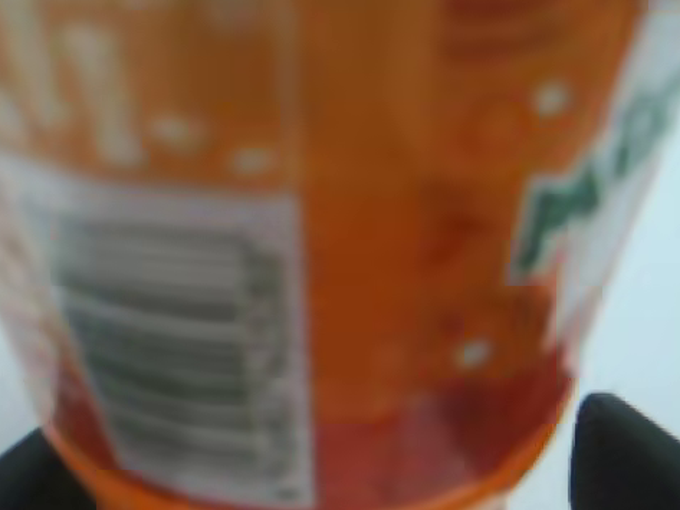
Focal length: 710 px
Q: In this picture, how far from the camera is the point at [65, 506]? Measure in millimeters. Answer in JSON.
A: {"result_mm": 100}
Q: What's the z-distance of the point at [662, 219] from the camera? Measure in millimeters. Answer in JSON.
A: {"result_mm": 254}
Q: How far from the camera would you say the point at [575, 492] is? Measure in millimeters. Answer in JSON.
A: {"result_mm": 120}
